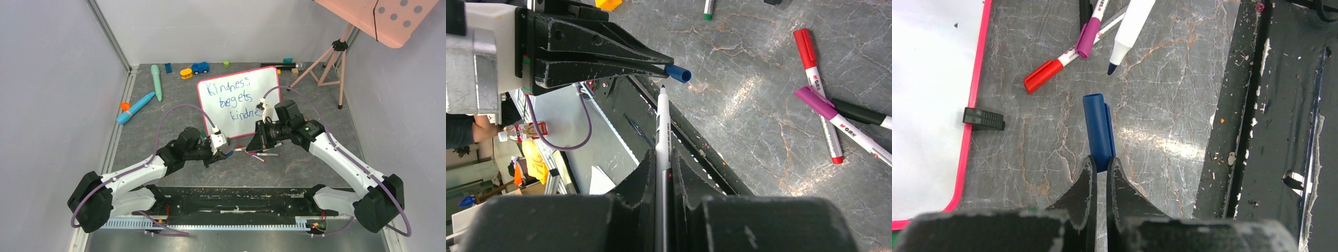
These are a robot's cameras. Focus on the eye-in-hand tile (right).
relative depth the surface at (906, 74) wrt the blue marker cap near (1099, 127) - 5.0 centimeters.
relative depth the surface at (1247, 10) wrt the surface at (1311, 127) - 4.8 centimeters.
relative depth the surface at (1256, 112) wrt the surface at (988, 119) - 5.0 centimeters.
